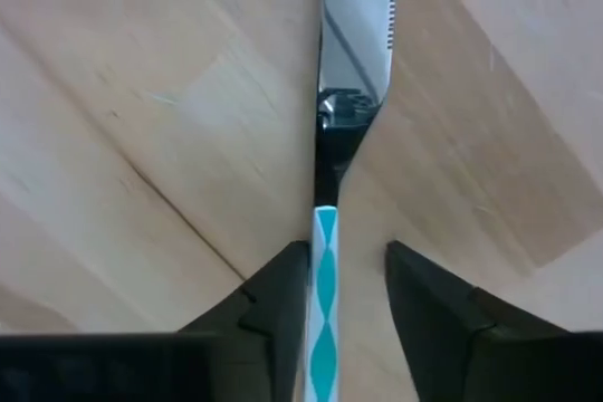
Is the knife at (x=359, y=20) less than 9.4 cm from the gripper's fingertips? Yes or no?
yes

